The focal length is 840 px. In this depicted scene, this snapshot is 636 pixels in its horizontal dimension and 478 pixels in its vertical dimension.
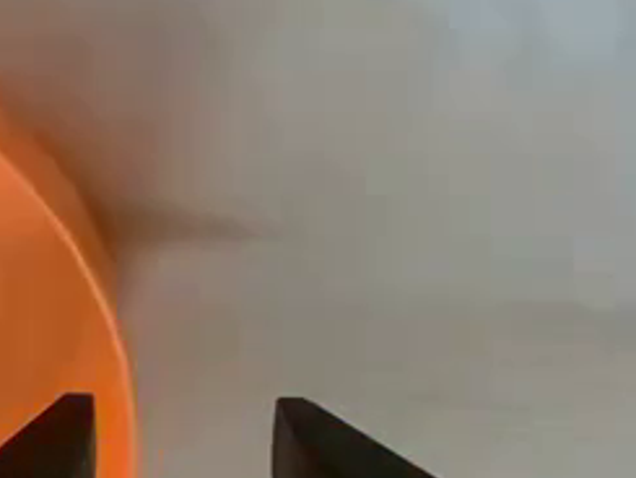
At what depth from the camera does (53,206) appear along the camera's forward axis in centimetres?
14.2

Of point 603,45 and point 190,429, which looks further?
point 190,429

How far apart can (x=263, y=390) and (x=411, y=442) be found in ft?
0.108

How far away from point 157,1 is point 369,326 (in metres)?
0.075

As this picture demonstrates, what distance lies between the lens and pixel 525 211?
168 millimetres

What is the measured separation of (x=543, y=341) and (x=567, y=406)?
0.016 meters

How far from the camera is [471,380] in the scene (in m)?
0.179

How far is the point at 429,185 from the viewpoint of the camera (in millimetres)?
165

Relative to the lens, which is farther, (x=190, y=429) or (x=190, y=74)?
(x=190, y=429)

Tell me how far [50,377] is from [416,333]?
7.6 centimetres

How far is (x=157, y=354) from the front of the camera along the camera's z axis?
0.174 metres

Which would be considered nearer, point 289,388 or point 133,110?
point 133,110

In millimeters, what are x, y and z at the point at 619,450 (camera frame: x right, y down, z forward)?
(59, 43, 186)

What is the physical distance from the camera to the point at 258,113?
15.8cm

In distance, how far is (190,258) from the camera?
0.548 feet

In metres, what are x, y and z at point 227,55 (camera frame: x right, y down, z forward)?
(-0.017, -0.033, 0.155)

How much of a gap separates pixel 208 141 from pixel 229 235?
0.062 ft

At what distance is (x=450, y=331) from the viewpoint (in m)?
0.175

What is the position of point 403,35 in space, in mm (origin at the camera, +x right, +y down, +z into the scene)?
(14, -35, 156)

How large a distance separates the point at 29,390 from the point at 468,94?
0.105 metres

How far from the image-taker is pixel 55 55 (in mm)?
152
